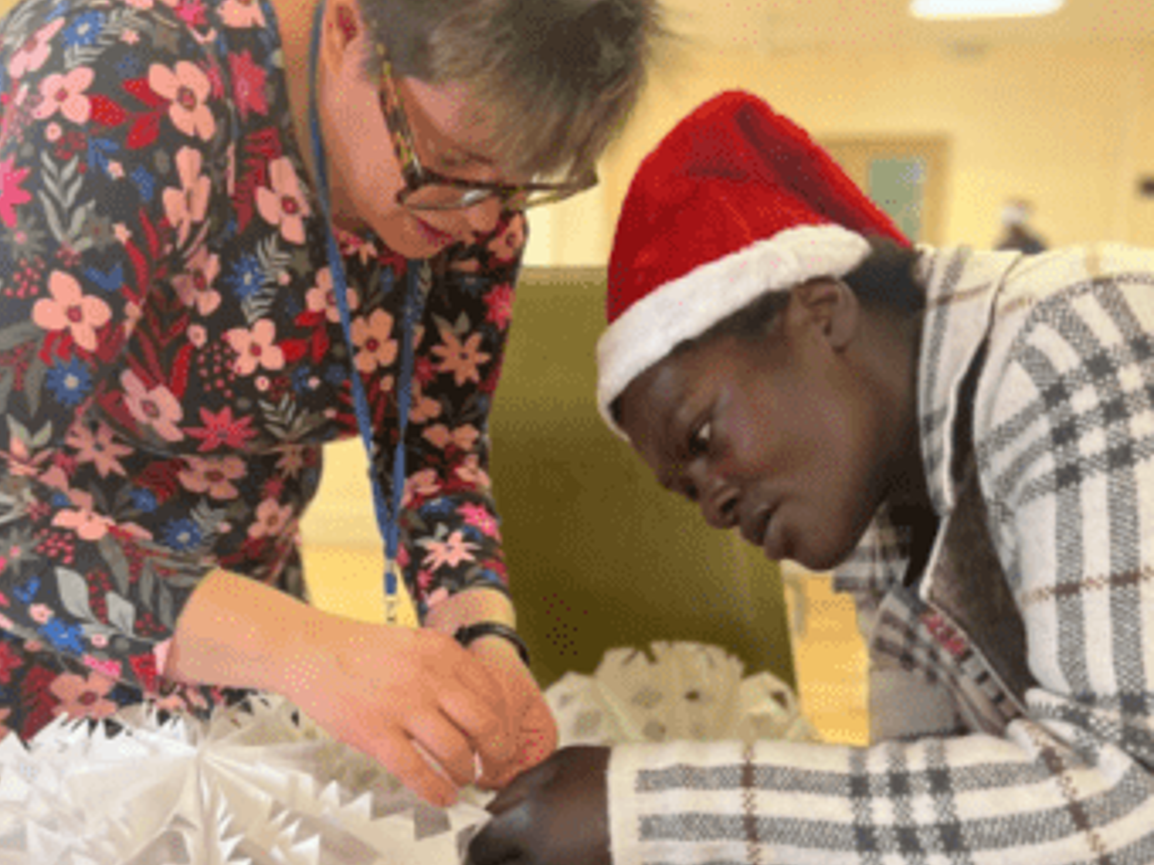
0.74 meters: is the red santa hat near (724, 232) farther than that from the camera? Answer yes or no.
Yes
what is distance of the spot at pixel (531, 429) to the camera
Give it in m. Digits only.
1.79
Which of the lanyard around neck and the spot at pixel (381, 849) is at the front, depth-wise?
spot at pixel (381, 849)
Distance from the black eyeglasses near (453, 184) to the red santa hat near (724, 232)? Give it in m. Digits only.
0.18
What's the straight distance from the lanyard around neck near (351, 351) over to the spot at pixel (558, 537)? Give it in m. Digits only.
0.60
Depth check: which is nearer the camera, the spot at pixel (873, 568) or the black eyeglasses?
black eyeglasses
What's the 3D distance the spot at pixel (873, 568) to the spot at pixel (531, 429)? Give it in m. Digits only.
0.55
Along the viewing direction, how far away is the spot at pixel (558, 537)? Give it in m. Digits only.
1.81
